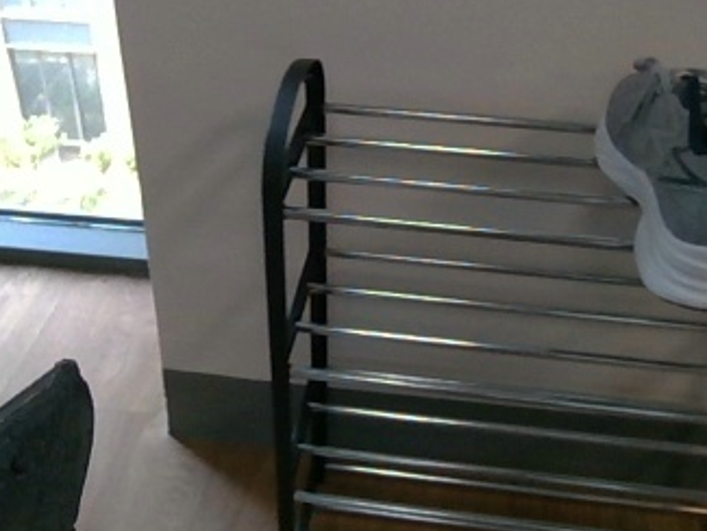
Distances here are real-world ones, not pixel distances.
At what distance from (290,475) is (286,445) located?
0.038 metres

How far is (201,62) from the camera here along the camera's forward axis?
74.7 centimetres

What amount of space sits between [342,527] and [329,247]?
1.030ft

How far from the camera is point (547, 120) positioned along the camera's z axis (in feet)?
2.352

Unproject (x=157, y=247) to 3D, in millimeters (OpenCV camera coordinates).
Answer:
(-202, -20, 901)

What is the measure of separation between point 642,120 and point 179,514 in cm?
66.2

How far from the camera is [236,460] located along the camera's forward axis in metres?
1.014

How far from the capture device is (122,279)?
1.292 m

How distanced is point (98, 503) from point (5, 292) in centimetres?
44.6

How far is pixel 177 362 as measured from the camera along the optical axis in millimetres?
1003

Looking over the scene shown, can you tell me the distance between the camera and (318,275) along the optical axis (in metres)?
0.869

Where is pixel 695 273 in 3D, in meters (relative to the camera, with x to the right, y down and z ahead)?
(0.204, 0.004, 0.517)

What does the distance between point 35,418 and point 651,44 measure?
0.671 meters

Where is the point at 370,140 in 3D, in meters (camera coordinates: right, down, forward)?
(0.015, -0.110, 0.758)

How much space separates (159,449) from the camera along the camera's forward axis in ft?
3.348

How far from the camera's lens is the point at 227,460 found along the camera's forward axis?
1013mm

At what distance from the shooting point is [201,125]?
0.788 m
